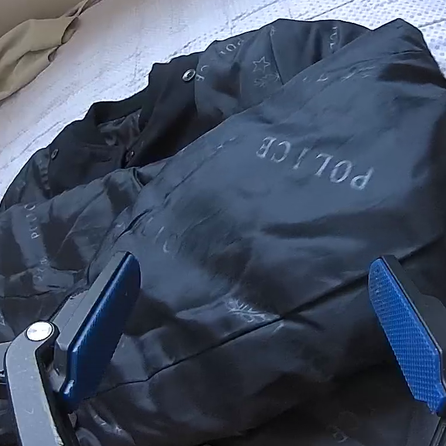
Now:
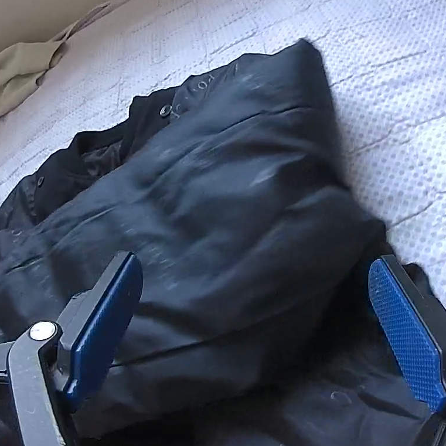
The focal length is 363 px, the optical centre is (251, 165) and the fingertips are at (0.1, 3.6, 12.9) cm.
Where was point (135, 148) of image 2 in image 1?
[155, 117]
